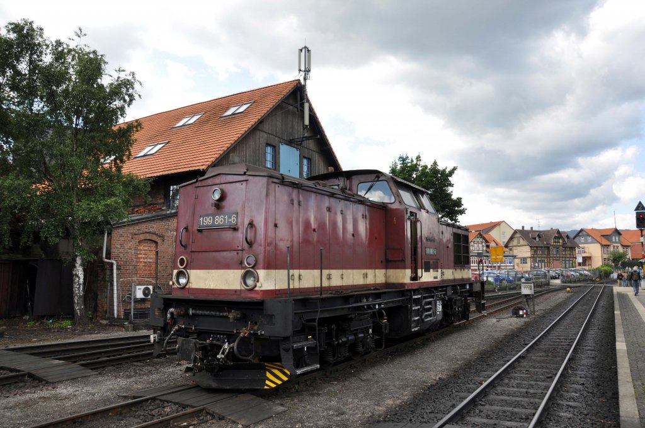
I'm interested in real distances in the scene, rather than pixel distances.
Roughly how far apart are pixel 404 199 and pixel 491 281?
1383 inches

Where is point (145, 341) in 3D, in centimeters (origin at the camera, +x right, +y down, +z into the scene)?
(-416, 299, 1033)

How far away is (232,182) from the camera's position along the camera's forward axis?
20.9 feet

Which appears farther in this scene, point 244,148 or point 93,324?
point 244,148

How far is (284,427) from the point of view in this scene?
4902 millimetres

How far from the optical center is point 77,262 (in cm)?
1300

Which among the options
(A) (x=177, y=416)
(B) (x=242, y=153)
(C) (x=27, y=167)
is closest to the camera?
(A) (x=177, y=416)

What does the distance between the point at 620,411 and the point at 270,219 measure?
4987mm

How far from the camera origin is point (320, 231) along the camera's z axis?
7.01 m

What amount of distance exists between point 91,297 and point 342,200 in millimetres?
10711

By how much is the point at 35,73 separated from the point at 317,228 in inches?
431

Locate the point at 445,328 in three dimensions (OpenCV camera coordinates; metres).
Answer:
(3.28, 3.05, 11.73)

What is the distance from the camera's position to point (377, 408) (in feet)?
18.4

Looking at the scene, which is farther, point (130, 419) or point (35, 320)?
point (35, 320)

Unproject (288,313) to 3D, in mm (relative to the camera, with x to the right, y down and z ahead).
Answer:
(-426, 1262, 5562)

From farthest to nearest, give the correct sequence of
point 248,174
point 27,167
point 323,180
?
point 27,167 → point 323,180 → point 248,174

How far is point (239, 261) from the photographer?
19.8 ft

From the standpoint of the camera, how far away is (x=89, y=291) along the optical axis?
47.0 ft

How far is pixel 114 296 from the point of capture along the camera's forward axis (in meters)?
13.5

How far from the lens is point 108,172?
1346cm

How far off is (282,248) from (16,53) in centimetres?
1142

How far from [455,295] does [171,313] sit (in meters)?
8.04

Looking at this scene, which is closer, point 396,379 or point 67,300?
point 396,379
